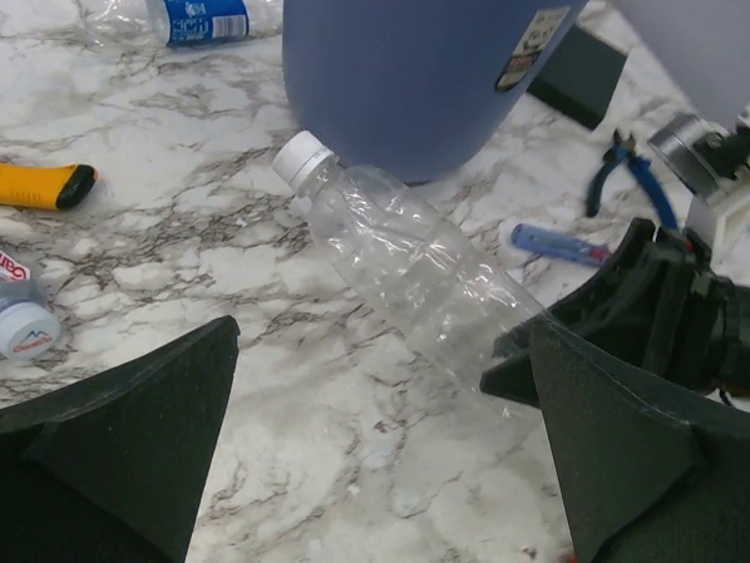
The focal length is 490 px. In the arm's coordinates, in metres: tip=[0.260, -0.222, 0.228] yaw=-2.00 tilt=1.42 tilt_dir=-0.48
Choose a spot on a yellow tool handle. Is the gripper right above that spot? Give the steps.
Yellow tool handle: pixel (63, 187)
Spot straight below the gripper: (308, 457)
Gap right in the picture ≈ -0.193 m
Gap up in the picture ≈ 0.168 m
Picture right, in the arm's axes = (cos(yaw), sin(yaw)) = (cos(-2.00), sin(-2.00)) = (-0.416, -0.909)
Picture up, in the arm's axes = (-sin(yaw), cos(yaw)) = (0.909, -0.416)
Move = gap right · picture right + gap up · picture up = -0.193 · (-0.416, -0.909) + 0.168 · (0.909, -0.416) = (0.233, 0.106) m
Target = tip + move = (0.260, -0.222) + (0.233, 0.106) = (0.493, -0.116) m
Length of the move = √(0.233² + 0.106²) = 0.256 m
Lined up (within 0.02 m)? 0.256 ≥ 0.02, so no
